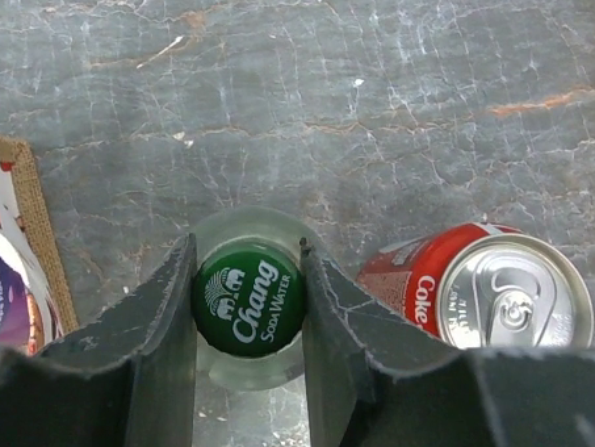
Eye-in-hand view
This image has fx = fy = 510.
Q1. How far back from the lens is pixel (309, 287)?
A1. 113 mm

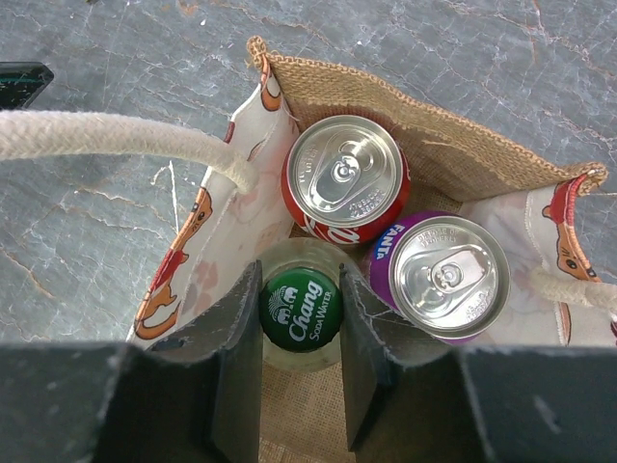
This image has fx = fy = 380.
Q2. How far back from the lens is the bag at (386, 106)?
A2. 156 mm

